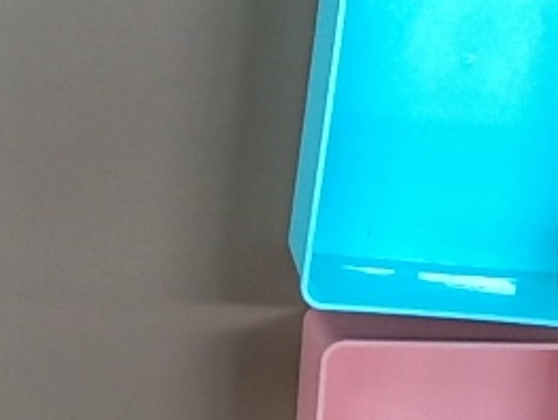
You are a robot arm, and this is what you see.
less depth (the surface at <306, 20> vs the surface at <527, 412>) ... the surface at <306, 20>
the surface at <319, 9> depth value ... 562 mm
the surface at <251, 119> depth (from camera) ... 571 mm
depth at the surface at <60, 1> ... 529 mm
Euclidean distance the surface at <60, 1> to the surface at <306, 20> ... 165 mm
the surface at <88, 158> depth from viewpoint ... 555 mm
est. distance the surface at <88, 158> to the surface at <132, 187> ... 37 mm
